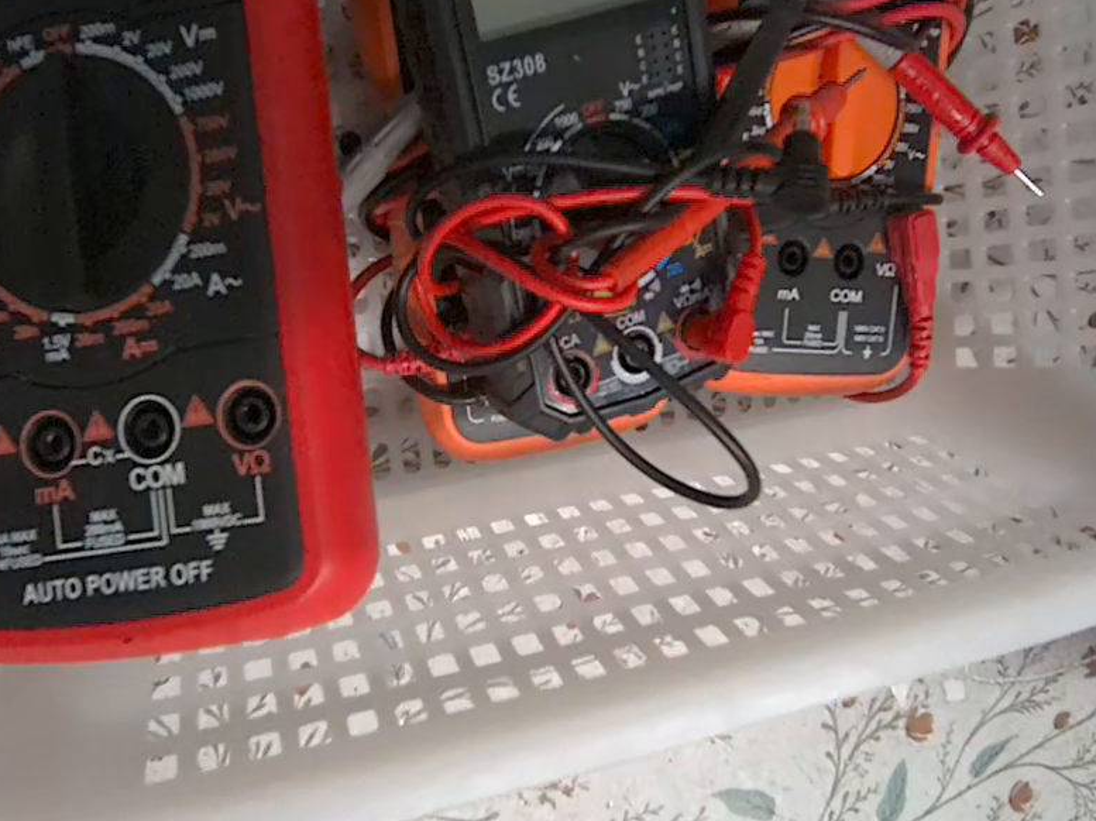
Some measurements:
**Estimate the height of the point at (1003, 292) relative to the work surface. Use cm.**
Approx. 2.4 centimetres

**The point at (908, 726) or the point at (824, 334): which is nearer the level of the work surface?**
The point at (908, 726)

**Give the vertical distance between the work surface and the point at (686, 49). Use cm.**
Approx. 9.1 centimetres

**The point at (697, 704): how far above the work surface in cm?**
Approx. 10.1 centimetres

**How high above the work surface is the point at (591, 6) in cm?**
Approx. 9.3 centimetres

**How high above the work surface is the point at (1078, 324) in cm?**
Approx. 4.8 centimetres

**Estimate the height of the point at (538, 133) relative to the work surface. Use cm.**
Approx. 9.0 centimetres

